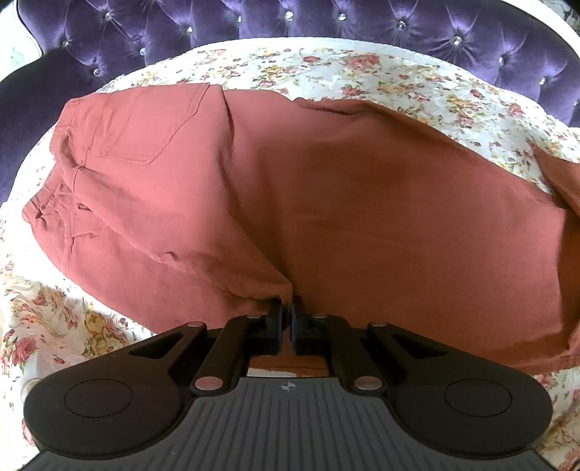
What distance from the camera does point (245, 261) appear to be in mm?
158

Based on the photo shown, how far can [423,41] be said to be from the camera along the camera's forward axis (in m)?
0.310

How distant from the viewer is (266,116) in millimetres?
185

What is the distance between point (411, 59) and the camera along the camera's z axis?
31.4cm

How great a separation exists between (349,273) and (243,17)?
494 millimetres

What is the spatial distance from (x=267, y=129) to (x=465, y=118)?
0.795 feet

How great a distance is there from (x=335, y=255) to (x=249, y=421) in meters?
0.120

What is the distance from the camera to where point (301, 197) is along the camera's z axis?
170mm

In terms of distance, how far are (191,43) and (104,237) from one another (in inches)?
17.58

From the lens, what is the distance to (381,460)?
0.117 ft

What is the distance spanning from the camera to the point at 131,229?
0.182m

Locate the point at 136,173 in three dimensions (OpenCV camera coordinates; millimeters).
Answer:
(-127, -58, 195)

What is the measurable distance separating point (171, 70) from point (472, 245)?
49.6cm

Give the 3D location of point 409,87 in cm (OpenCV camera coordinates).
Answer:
(15.4, -19.8, 27.7)

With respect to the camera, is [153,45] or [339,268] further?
[153,45]

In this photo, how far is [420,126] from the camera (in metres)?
0.174

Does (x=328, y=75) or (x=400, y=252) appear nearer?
(x=400, y=252)

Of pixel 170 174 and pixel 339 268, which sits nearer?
pixel 339 268

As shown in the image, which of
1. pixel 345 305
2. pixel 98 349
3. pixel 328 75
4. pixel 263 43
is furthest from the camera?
pixel 263 43

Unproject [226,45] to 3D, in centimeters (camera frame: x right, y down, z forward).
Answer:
(-11.0, -35.2, 37.8)

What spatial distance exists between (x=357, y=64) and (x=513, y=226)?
0.953 ft

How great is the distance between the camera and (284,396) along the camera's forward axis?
0.056 meters

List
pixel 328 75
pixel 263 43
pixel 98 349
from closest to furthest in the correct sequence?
pixel 98 349
pixel 328 75
pixel 263 43
